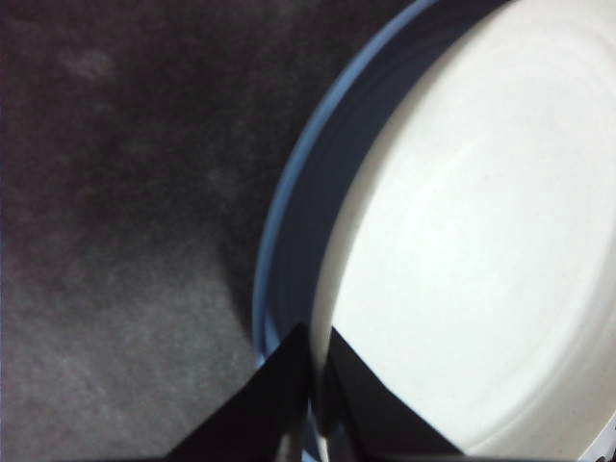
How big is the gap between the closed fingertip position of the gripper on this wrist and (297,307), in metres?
0.030

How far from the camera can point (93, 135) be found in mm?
110

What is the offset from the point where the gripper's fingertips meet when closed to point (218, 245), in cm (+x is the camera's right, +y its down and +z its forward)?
(-3.1, -2.5, 1.2)

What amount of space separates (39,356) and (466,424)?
0.161 m

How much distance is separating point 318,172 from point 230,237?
0.035 metres

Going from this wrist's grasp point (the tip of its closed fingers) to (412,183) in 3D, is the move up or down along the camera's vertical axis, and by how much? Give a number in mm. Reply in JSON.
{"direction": "up", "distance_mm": 43}

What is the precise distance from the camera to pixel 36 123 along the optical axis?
10.4cm

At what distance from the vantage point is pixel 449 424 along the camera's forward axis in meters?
0.177

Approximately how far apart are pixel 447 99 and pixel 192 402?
0.125m

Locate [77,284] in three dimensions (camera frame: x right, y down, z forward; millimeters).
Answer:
(-65, 14, 120)

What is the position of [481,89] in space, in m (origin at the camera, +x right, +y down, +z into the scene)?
(0.044, -0.038, 0.116)

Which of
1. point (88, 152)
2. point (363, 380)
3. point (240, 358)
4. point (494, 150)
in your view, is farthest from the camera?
point (240, 358)

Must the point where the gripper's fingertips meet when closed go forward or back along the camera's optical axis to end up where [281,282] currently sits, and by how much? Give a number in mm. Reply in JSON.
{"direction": "forward", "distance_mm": 25}

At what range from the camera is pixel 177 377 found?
0.144 m

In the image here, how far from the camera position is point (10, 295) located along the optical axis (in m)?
0.113

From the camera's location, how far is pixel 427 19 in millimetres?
141

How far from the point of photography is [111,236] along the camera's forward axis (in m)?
0.120

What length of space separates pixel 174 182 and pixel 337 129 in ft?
0.170

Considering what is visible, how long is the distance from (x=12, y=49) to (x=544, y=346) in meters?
0.223

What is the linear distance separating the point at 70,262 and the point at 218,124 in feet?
0.179

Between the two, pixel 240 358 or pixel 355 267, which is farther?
pixel 240 358

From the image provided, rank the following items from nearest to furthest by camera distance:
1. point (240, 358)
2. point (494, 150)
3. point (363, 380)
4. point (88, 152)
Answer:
point (363, 380) → point (88, 152) → point (494, 150) → point (240, 358)

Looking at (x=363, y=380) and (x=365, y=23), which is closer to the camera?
(x=363, y=380)

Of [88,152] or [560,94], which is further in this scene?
[560,94]

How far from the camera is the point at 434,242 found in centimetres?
13.7

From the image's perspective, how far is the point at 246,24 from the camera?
0.119 metres

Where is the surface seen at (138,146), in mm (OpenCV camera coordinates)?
(-47, -22, 116)
